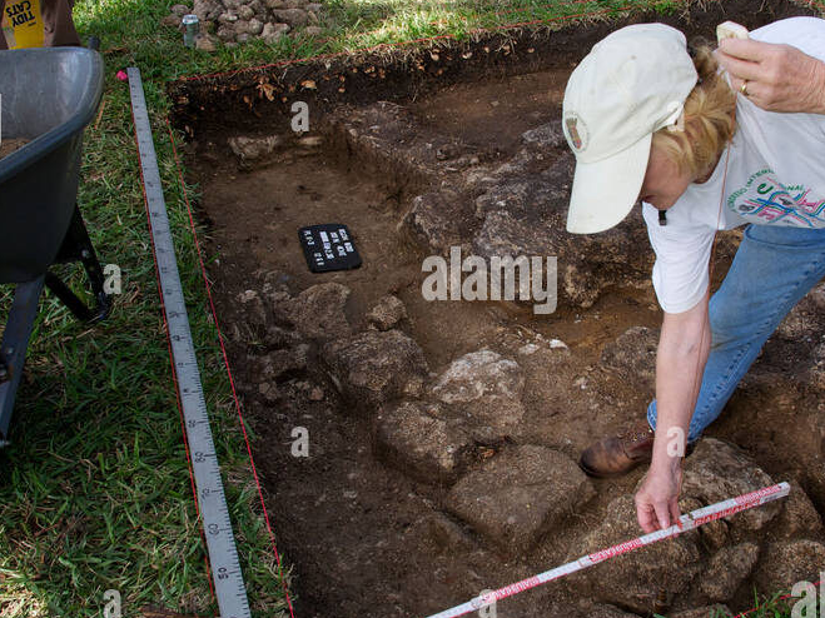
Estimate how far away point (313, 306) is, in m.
3.52
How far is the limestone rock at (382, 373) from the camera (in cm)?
319.9
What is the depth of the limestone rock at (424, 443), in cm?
289.1
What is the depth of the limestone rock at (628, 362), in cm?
321.5
